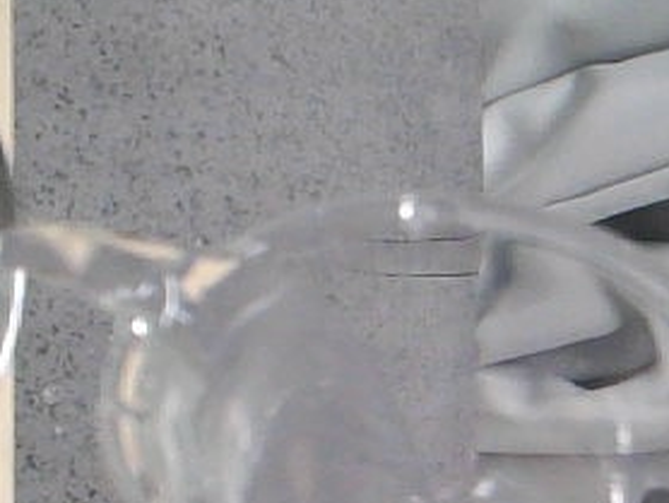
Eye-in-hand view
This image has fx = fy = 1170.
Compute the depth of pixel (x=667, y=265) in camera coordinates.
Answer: 51.5 centimetres
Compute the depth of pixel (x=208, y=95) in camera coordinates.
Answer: 37.6 centimetres
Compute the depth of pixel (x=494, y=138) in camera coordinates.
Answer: 57.4 centimetres
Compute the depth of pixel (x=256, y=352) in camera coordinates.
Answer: 11.2 centimetres
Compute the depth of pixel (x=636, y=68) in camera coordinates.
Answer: 54.1 centimetres
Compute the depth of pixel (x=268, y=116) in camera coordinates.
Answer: 40.7 centimetres
